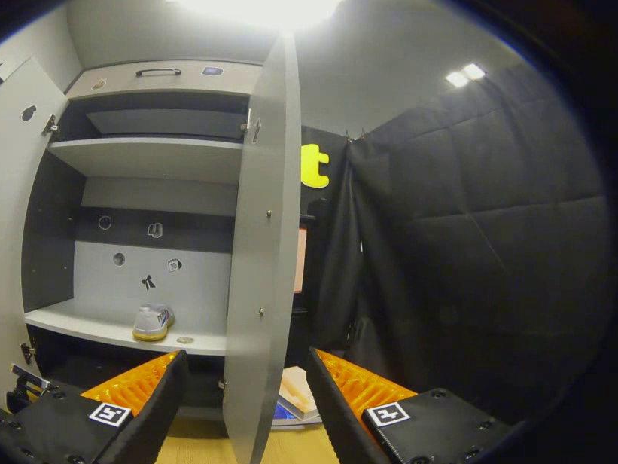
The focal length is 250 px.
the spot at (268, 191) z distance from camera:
243 millimetres
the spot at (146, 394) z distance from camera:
67 millimetres
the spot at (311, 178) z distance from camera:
1171 millimetres
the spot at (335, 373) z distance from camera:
112 millimetres
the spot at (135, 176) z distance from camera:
564 millimetres
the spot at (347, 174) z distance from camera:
1256 millimetres
